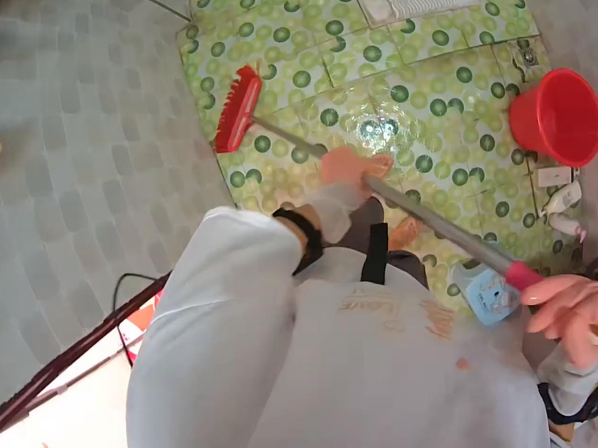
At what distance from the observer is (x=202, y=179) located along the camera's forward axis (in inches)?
44.72

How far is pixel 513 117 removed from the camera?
0.91 metres

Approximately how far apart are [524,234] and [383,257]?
1092 mm

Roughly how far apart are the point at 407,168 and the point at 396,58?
1.516 ft

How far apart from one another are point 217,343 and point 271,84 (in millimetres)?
1144

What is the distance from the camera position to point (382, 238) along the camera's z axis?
46.5 cm

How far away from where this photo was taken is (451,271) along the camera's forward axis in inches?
45.24

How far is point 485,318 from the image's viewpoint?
0.98 meters

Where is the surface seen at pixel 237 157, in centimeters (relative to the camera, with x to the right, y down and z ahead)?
(-27.7, -29.3, 124.5)

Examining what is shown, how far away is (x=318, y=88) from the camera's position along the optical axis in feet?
3.50

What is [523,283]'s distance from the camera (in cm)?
20.9

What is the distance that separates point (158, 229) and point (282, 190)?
0.58 meters

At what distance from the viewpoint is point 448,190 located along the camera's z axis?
3.552 ft

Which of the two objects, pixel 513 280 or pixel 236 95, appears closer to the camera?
pixel 513 280

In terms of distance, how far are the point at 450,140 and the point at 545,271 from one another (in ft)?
2.85

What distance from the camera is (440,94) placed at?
38.32 inches

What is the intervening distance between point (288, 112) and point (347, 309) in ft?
3.46

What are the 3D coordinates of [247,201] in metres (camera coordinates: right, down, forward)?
(-0.233, -0.100, 1.278)

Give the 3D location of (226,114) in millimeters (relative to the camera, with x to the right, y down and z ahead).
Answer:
(-324, -469, 1161)

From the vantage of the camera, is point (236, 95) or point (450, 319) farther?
point (236, 95)
